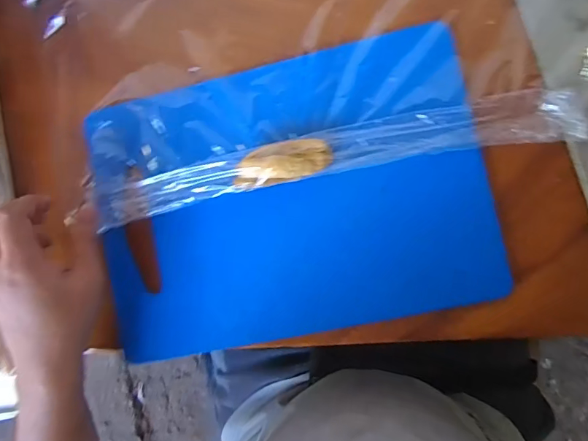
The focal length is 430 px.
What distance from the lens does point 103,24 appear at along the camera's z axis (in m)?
0.416

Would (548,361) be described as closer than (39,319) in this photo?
No

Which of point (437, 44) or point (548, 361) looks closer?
point (437, 44)

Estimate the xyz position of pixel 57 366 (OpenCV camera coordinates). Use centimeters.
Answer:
(-18.2, 11.2, 33.1)

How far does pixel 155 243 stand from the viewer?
1.274 ft

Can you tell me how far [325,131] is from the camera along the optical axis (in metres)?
0.369

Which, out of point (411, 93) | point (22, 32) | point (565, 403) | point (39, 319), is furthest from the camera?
point (565, 403)

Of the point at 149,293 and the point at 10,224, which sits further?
the point at 149,293

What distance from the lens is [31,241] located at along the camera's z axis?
331 mm

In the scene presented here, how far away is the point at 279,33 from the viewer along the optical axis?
385mm

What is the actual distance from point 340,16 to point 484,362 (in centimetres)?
47.6

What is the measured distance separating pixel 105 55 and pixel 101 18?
0.035 metres

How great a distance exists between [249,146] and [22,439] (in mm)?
297

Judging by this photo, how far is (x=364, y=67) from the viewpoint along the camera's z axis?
37.0 centimetres

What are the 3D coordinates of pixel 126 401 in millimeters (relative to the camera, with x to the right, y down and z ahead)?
(-452, 487, 1162)

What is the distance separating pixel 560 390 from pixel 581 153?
36.07 inches

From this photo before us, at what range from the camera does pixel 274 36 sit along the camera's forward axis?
386 millimetres

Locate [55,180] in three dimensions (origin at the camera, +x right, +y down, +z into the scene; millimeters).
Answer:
(-222, -37, 402)

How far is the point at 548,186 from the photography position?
1.157ft

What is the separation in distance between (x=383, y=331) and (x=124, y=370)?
3.334ft

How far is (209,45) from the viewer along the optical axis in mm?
401

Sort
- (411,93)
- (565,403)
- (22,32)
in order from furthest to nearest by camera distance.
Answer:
(565,403) → (22,32) → (411,93)

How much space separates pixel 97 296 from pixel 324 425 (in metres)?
0.233
